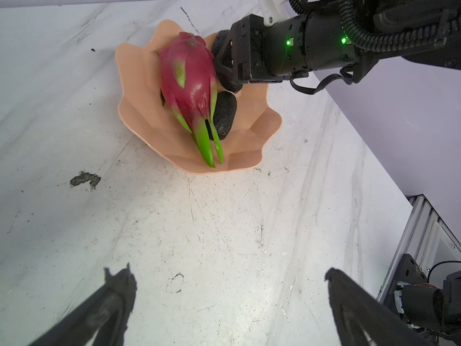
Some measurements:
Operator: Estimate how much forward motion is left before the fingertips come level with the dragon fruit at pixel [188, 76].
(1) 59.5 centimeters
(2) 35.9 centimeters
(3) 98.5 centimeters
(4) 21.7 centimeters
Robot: (4)
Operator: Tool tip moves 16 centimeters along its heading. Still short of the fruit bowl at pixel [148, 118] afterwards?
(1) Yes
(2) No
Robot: (1)
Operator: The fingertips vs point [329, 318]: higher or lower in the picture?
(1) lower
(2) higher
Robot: (2)
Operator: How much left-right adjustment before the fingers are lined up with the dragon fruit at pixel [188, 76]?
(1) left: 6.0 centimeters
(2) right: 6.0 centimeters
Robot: (1)
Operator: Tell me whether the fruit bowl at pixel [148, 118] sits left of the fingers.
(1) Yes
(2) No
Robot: (1)
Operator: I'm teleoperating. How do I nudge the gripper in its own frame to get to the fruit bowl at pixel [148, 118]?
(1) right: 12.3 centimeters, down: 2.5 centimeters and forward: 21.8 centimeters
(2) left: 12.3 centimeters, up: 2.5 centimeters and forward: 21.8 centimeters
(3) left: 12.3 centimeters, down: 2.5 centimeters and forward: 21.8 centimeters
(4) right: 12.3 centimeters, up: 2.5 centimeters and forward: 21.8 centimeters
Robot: (2)
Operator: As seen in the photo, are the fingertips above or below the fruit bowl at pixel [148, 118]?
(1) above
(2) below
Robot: (2)
